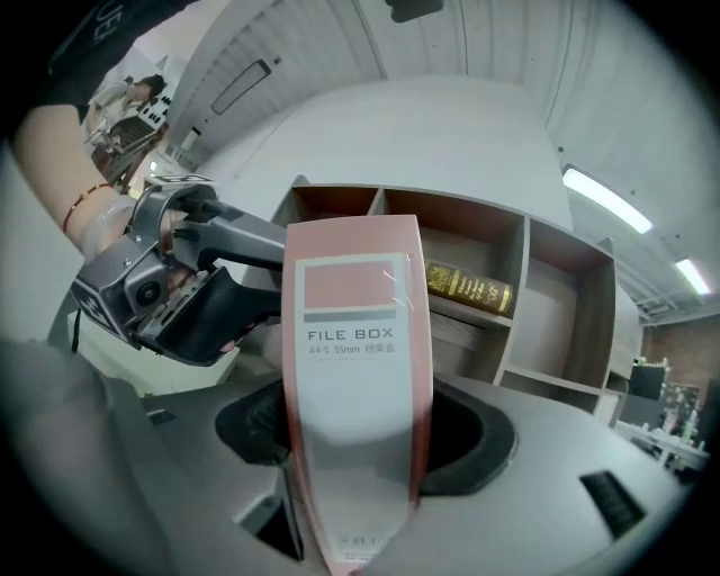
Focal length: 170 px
Out of the spot at (401, 338) and the spot at (260, 150), the one further from the camera is the spot at (260, 150).
Along the camera's viewing axis, the spot at (442, 318) is 35.0 centimeters out.
The camera's distance to the spot at (349, 236) comes out to 7.2 centimeters.
The distance from the camera to the spot at (498, 381) is 19.5 centimeters.
As for the spot at (269, 244) and the spot at (410, 155), the farther away is the spot at (410, 155).
